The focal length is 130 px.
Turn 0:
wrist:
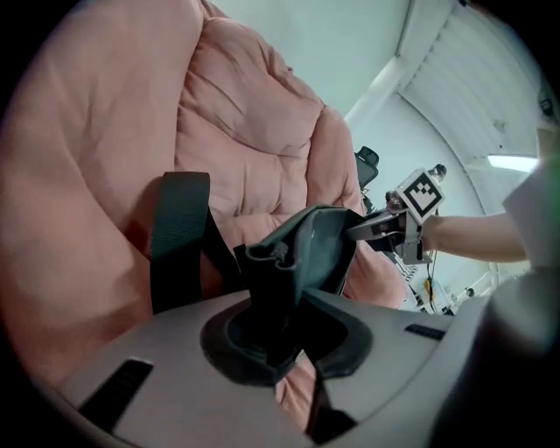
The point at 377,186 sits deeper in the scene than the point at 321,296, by 1832 mm.
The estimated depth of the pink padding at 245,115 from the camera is 176 mm.
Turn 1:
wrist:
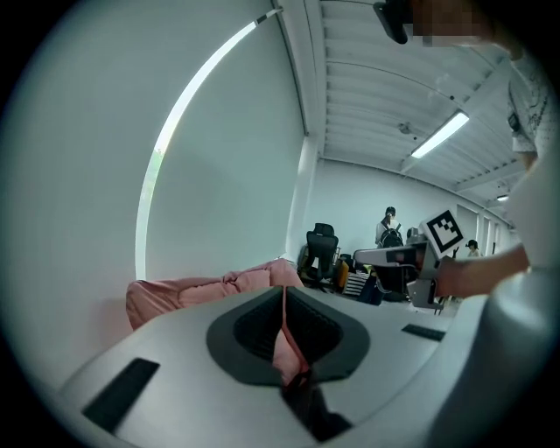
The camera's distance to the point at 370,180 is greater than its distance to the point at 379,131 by 707 mm.
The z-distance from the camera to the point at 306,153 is 1849 mm.
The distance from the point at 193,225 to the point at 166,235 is 111 mm.
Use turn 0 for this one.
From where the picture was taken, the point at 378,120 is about 1533 mm away.
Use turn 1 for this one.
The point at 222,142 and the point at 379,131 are 2470 mm apart.
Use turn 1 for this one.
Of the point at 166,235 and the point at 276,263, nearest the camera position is the point at 166,235.
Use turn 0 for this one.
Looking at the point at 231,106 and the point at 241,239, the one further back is the point at 241,239.
